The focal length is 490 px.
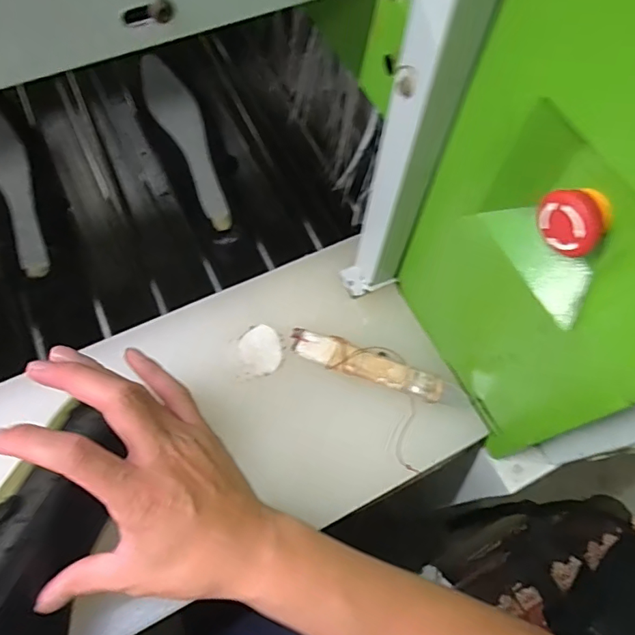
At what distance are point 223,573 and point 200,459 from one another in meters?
0.069

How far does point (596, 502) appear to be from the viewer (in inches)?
26.78

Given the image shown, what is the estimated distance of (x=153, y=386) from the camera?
1.135 ft

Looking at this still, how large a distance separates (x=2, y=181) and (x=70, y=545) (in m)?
0.382

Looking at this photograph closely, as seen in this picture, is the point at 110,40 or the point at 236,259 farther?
the point at 236,259

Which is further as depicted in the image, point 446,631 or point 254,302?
point 254,302

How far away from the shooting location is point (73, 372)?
30.0 centimetres

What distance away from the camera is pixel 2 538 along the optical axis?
0.318 meters

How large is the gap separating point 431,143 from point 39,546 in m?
0.359

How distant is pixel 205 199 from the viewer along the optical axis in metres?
0.552

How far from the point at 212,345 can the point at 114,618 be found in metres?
0.224

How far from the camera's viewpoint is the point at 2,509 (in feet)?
1.073

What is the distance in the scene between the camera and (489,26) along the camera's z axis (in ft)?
0.836

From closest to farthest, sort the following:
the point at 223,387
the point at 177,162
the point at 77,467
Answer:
the point at 77,467 → the point at 223,387 → the point at 177,162

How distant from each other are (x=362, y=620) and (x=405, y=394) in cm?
19.7

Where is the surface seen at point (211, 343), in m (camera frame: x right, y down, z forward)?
(-0.098, 0.024, 0.456)

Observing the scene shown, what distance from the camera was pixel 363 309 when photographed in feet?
1.613

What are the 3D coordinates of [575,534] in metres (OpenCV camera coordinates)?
(0.339, 0.286, 0.649)

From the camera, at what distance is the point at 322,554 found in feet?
1.020

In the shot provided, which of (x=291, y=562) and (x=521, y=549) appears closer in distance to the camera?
(x=291, y=562)

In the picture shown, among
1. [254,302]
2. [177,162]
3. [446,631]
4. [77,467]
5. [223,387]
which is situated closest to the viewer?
[77,467]

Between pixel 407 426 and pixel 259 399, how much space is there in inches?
5.31

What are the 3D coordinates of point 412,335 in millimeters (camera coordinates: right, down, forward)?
(92, 18, 479)
